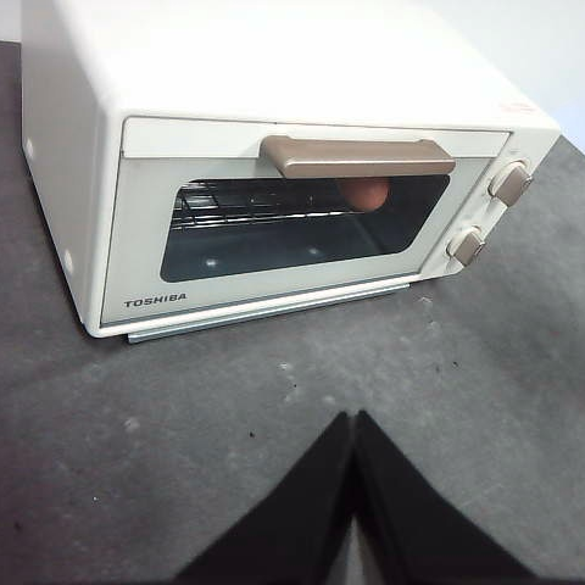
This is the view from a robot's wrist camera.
gripper tip distance to the oven (millimeters) ... 209
